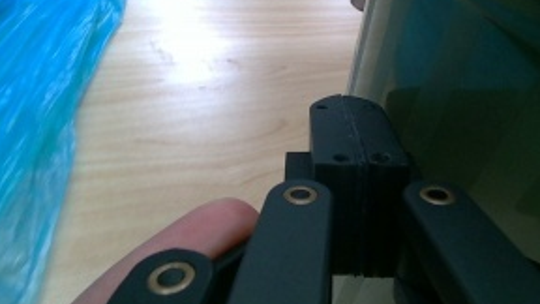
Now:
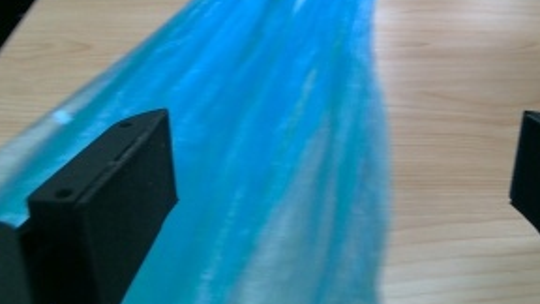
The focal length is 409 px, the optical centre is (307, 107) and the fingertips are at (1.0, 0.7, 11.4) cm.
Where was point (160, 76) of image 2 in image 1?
out of view
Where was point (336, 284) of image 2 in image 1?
out of view
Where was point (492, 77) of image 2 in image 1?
[229, 111]
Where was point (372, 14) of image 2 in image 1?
[96, 50]
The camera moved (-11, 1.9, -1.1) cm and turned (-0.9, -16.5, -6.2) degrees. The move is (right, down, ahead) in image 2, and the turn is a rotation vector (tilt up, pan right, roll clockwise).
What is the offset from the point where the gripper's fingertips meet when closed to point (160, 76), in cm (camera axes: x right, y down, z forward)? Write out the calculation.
Match in image 1: out of view, so can't triangulate
Depth ≈ 24.9 cm
Right of the camera = (x − centre x) × depth / focal length = (160 − 307) × 24.9 / 409 = -8.9 cm
Down from the camera = (y − centre y) × depth / focal length = (76 − 107) × 24.9 / 409 = -1.9 cm
From the fingertips = (right, down, depth) − fingertips = (-8.9, -1.9, 24.9) − (1.0, 0.7, 11.4) = (-9.9, -2.6, 13.5) cm
If I closed now, would that point be between the fingertips? no
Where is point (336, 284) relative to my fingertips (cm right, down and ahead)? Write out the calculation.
Match in image 1: out of view, so can't triangulate
Depth ≈ 17.9 cm
Right of the camera = (x − centre x) × depth / focal length = (336 − 307) × 17.9 / 409 = 1.3 cm
Down from the camera = (y − centre y) × depth / focal length = (284 − 107) × 17.9 / 409 = 7.7 cm
From the fingertips = (right, down, depth) − fingertips = (1.3, 7.7, 17.9) − (1.0, 0.7, 11.4) = (0.3, 7.0, 6.5) cm
If I closed now, would that point be between the fingertips? no
